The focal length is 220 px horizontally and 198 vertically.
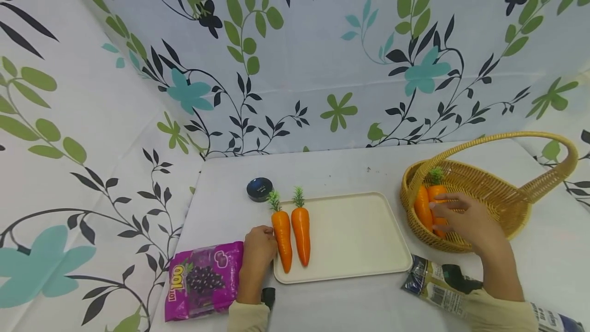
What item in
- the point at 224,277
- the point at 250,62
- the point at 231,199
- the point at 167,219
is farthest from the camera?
the point at 231,199

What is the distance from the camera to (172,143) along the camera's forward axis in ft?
1.864

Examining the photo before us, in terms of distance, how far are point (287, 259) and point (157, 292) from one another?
288 millimetres

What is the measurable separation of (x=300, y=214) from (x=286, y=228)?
0.051m

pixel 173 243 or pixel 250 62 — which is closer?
pixel 250 62

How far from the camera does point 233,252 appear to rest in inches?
18.24

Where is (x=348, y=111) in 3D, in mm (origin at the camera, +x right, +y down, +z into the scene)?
(137, -165, 611)

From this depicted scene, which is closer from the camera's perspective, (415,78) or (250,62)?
(250,62)

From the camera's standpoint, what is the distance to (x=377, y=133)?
0.687 meters

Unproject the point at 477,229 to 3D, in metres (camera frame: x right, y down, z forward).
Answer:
(0.282, 0.113, 0.352)

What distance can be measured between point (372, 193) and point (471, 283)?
29.2 centimetres

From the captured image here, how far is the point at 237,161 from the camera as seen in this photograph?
2.418ft

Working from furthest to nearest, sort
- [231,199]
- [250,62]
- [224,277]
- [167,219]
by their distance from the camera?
[231,199]
[167,219]
[250,62]
[224,277]

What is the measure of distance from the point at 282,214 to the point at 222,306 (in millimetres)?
230

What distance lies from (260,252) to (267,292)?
0.106 metres

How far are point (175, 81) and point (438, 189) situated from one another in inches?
27.20

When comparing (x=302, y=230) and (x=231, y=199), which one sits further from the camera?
(x=231, y=199)

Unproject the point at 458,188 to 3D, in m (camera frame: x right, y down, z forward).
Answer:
(0.431, 0.068, 0.600)

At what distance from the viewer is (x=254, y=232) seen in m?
0.477

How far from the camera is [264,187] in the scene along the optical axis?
2.015 ft

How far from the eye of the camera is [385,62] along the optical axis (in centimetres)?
50.6

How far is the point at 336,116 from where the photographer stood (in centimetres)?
61.9

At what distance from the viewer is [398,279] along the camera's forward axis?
463 millimetres
